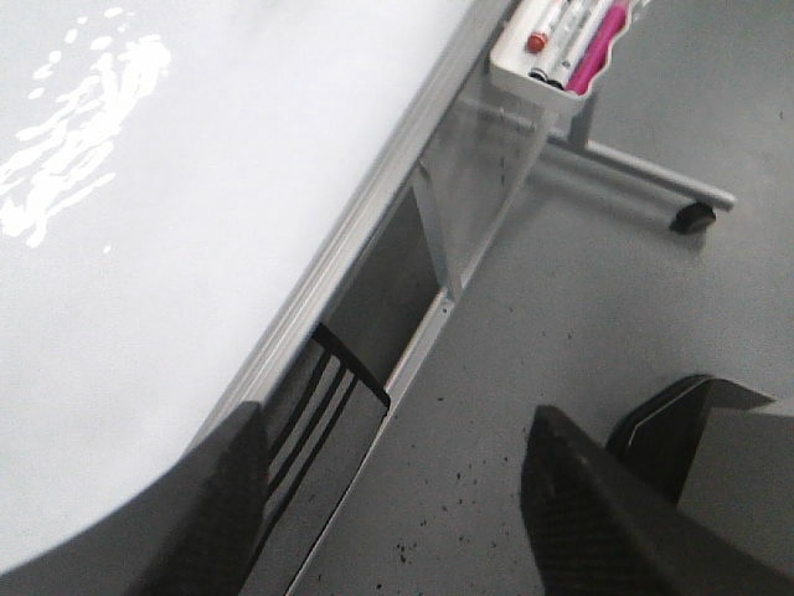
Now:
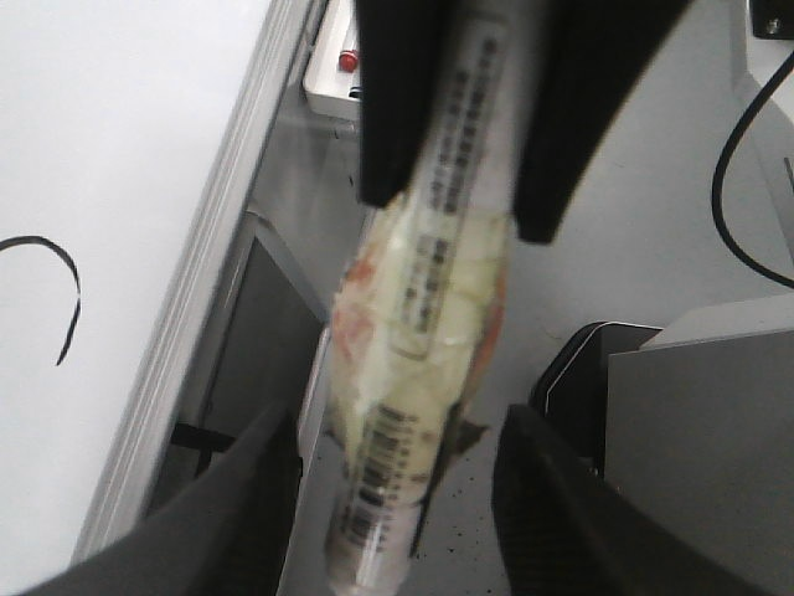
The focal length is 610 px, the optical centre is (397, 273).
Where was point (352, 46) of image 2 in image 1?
[543, 29]
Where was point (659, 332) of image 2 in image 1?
[771, 402]
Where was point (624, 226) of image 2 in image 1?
[767, 287]
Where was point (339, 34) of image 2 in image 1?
[534, 14]
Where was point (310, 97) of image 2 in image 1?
[492, 69]
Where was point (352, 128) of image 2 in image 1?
[518, 112]
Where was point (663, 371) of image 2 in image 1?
[765, 437]
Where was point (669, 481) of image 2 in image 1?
[739, 543]
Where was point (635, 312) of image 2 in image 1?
[753, 377]
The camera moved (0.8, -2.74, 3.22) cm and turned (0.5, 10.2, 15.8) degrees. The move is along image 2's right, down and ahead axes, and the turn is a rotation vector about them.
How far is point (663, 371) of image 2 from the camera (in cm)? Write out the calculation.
Same point in image 1: (765, 437)
Lens distortion: small
Without the rotation = (765, 437) rotated by (-0.5, -10.2, -15.8) degrees = (659, 345)
Shift in y = 345 − 371 = -26 px
Pixels from centre = 345 − 273 = 72 px
Depth = (focal length × move down − pixels from centre × move ahead) ÷ shift = (610 × (-2.74) − 72 × 3.22) ÷ (-26) = (-1671.4 − 231.84) ÷ (-26) = -1903.24 ÷ (-26) = 73.2 cm
